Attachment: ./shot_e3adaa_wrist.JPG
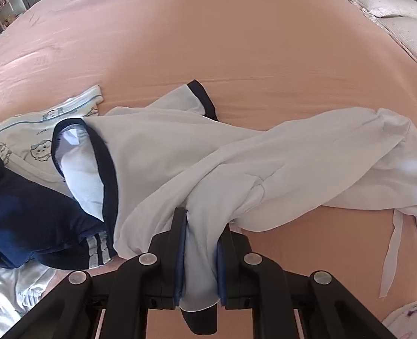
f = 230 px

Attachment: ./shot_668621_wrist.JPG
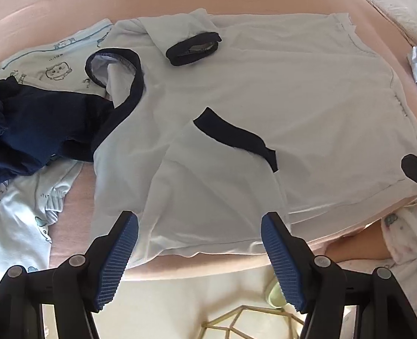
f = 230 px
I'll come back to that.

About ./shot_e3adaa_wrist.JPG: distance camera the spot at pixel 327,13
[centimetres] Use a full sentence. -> The scene depth at the spot at pixel 327,13 is 44.6 cm.
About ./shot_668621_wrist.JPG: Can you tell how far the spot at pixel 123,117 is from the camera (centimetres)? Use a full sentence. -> The camera sees the spot at pixel 123,117 at a depth of 19.5 cm.
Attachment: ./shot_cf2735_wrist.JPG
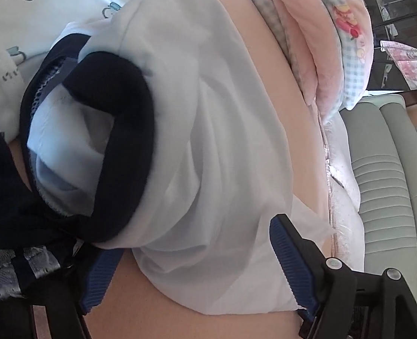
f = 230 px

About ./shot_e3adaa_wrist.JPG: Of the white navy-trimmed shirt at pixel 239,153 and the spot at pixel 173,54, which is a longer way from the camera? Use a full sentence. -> Of the white navy-trimmed shirt at pixel 239,153 and the spot at pixel 173,54, the one sitting further away is the spot at pixel 173,54.
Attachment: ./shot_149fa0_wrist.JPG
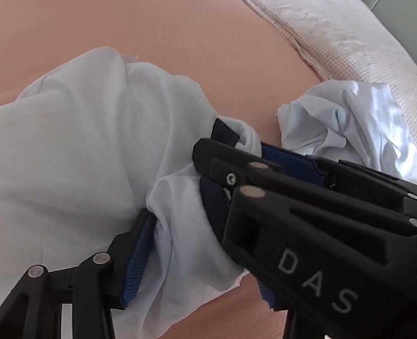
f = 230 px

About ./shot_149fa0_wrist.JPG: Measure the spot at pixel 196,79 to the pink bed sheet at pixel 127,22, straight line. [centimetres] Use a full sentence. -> The actual distance between the spot at pixel 196,79 and the pink bed sheet at pixel 127,22 is close to 12.3 cm.
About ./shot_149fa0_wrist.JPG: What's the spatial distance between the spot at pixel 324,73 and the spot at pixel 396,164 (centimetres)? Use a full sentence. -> The estimated distance from the spot at pixel 396,164 to the spot at pixel 324,73 is 20.7 cm.
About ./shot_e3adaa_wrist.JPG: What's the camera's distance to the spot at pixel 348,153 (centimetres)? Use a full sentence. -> Measured from the camera, the spot at pixel 348,153 is 19.1 cm away.
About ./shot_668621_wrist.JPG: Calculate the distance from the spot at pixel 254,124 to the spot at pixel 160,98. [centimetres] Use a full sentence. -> From the spot at pixel 254,124 to the spot at pixel 160,98 it is 10.0 cm.
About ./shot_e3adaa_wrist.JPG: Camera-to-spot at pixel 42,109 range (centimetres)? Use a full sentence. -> The scene depth at the spot at pixel 42,109 is 31.6 cm.
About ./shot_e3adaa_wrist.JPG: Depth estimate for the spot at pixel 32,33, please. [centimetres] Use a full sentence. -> The distance from the camera to the spot at pixel 32,33 is 51.0 cm.
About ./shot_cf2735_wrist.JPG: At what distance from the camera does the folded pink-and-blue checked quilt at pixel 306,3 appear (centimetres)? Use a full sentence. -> Relative to the camera, the folded pink-and-blue checked quilt at pixel 306,3 sits at a depth of 46.8 cm.
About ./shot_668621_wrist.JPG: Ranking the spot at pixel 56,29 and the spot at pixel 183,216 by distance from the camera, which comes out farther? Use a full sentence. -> When the spot at pixel 56,29 and the spot at pixel 183,216 are compared by camera distance, the farther is the spot at pixel 56,29.
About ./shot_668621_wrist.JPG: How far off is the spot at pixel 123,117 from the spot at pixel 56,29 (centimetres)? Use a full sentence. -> The 3D distance between the spot at pixel 56,29 and the spot at pixel 123,117 comes to 31.6 cm.
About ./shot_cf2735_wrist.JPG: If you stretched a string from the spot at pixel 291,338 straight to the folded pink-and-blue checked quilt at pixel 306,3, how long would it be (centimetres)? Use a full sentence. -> As the crow flies, the spot at pixel 291,338 to the folded pink-and-blue checked quilt at pixel 306,3 is 73.7 cm.
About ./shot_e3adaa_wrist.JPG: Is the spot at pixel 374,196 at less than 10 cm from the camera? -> No
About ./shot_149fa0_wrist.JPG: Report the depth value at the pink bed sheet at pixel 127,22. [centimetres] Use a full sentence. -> The scene depth at the pink bed sheet at pixel 127,22 is 23.0 cm.
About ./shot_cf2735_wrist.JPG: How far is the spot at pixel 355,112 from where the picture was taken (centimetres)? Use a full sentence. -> From where the picture was taken, the spot at pixel 355,112 is about 129.2 cm away.
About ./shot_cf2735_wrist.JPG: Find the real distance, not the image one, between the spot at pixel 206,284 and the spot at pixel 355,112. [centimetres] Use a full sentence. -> The distance from the spot at pixel 206,284 to the spot at pixel 355,112 is 156.8 cm.
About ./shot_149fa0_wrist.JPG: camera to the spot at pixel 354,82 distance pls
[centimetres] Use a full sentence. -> Measured from the camera, the spot at pixel 354,82 is 17.1 cm away.
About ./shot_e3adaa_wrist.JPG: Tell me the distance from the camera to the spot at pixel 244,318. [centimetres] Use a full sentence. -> The depth of the spot at pixel 244,318 is 17.2 cm.
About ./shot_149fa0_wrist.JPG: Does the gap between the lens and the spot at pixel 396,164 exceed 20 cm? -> No
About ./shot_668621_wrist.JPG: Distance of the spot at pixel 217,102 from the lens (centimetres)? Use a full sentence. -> By my estimate, the spot at pixel 217,102 is 23.9 cm from the camera.
